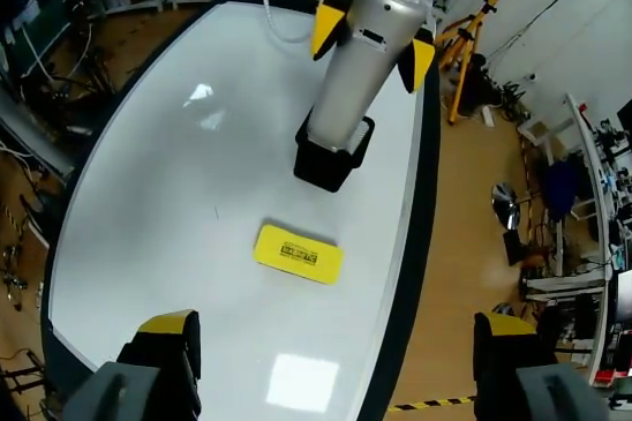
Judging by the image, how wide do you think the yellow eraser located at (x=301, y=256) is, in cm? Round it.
5 centimetres
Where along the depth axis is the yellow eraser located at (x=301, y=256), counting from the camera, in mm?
295 millimetres
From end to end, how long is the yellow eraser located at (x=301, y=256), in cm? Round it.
11 centimetres
